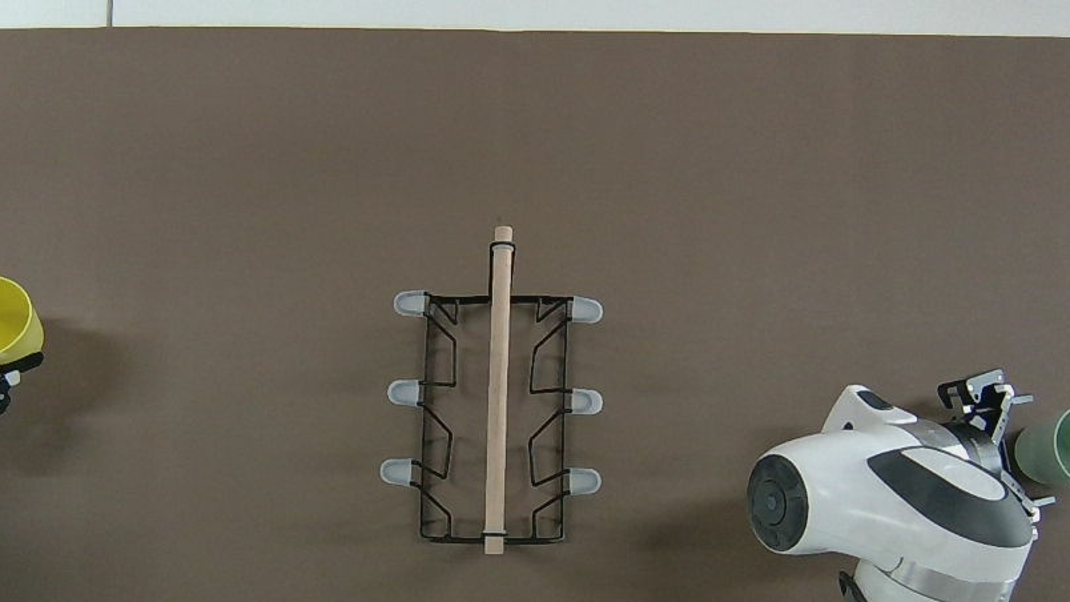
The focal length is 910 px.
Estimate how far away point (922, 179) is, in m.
0.884
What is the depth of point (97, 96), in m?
0.888
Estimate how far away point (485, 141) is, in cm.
88.9
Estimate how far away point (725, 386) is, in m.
0.857
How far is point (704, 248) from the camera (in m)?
0.880
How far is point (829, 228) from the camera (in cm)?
87.8
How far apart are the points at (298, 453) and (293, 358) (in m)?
0.091
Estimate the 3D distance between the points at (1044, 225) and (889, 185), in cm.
15.3
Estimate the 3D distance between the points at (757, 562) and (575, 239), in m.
0.349
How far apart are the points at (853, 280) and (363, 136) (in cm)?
49.3
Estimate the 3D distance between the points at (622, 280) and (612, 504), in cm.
21.4
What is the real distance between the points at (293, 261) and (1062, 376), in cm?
73.9
